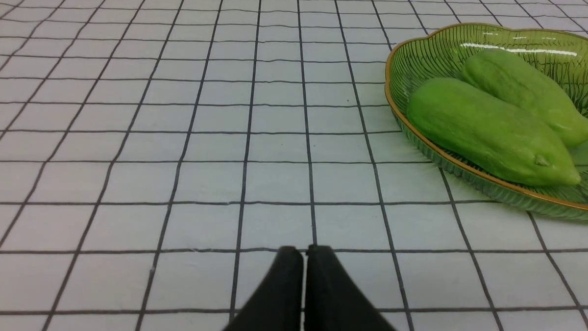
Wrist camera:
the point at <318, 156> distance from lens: 335 mm
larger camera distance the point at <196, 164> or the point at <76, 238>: the point at <196, 164>
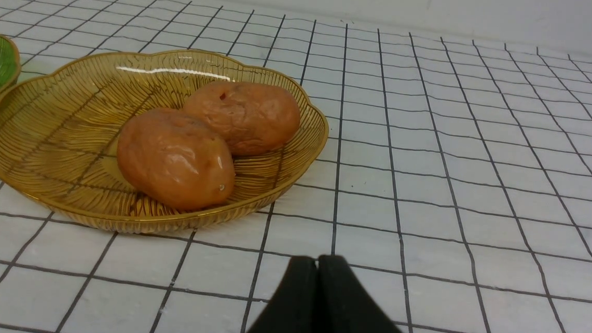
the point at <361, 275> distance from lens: 309 mm
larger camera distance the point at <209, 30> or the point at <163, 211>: the point at <209, 30>
